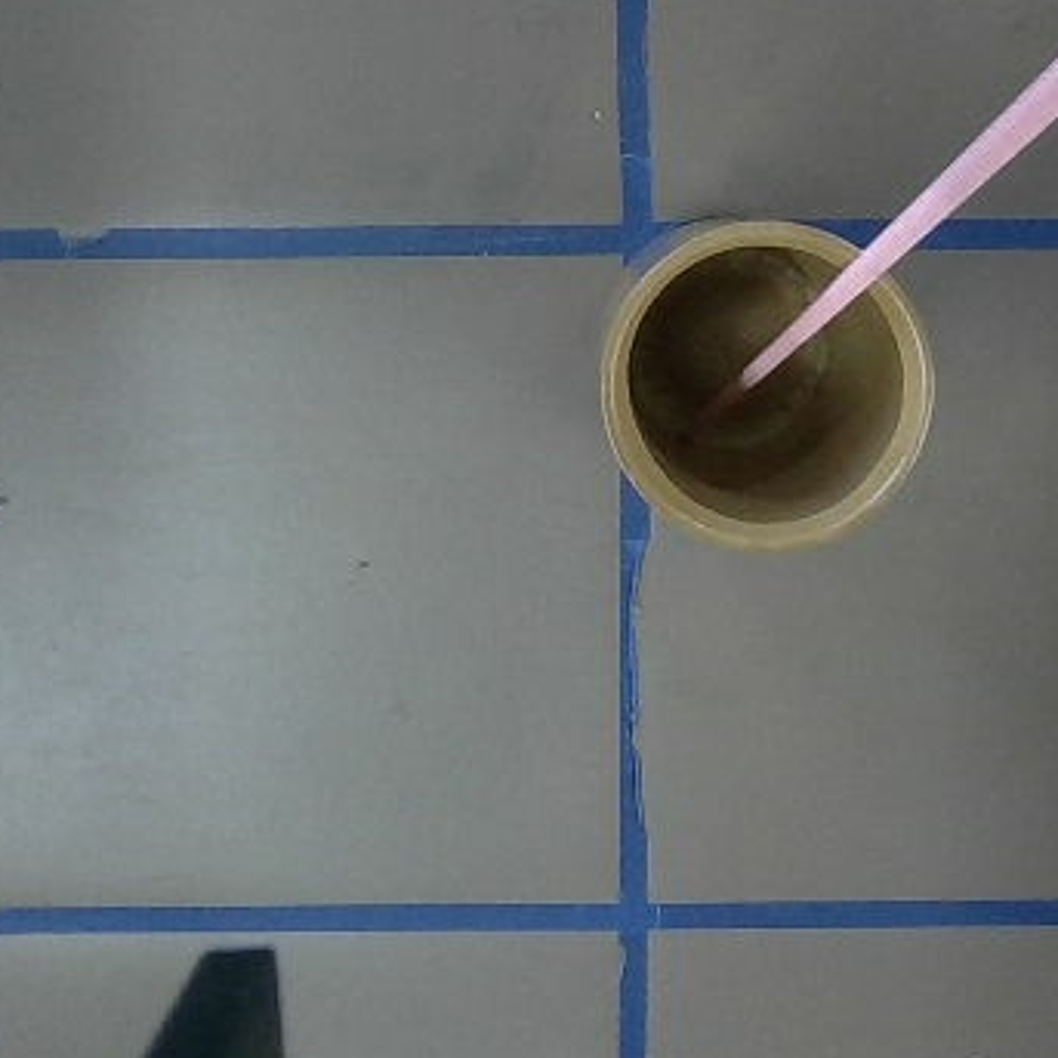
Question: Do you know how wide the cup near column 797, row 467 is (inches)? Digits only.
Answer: 3.2

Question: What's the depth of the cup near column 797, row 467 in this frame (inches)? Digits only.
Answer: 16.8

